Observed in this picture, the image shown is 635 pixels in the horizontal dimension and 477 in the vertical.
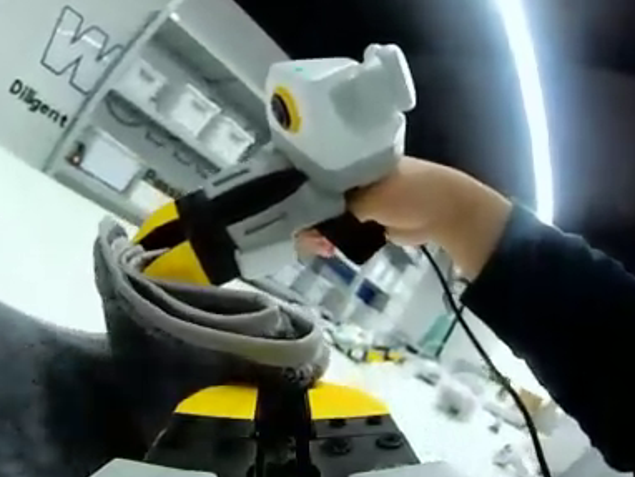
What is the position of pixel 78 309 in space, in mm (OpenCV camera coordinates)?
(-224, 71, 274)

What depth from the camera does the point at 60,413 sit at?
11.3 cm

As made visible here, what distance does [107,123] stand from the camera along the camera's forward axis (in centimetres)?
213.7

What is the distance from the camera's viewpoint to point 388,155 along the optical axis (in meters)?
0.20

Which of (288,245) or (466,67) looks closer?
(288,245)

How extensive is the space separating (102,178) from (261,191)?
2228 mm

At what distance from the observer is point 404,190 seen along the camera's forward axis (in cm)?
22.8

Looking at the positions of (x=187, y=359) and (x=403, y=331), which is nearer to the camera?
(x=187, y=359)

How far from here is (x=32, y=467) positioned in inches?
2.95

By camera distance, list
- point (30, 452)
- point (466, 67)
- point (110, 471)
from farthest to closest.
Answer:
1. point (466, 67)
2. point (30, 452)
3. point (110, 471)

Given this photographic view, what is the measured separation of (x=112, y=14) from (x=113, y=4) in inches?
3.29

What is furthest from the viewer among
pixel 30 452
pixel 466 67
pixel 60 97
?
pixel 466 67

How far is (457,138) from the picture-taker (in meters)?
3.25

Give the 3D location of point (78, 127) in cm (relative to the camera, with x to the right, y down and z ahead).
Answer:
(-132.1, -62.3, 157.0)

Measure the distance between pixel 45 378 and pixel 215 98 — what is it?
286.8cm

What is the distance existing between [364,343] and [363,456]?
106.5cm

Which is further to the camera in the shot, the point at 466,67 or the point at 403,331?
the point at 403,331

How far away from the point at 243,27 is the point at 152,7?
2.761 feet

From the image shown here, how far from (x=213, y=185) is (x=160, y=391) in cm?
14.3

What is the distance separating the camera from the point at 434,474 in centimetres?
5.9

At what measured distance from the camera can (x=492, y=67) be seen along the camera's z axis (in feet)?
7.09

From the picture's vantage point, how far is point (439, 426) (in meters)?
0.69

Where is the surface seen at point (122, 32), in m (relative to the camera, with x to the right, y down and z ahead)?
(-1.390, -1.516, 1.960)
